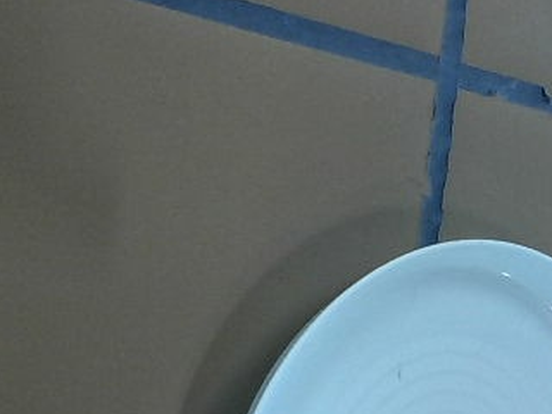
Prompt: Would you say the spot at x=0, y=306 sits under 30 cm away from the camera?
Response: Yes.

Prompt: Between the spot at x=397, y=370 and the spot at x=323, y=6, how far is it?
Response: 13.0 cm.

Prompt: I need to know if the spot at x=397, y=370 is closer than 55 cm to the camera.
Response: Yes.

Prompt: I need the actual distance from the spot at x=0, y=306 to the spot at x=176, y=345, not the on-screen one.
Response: 5.3 cm.

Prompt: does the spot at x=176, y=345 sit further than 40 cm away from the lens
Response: No.

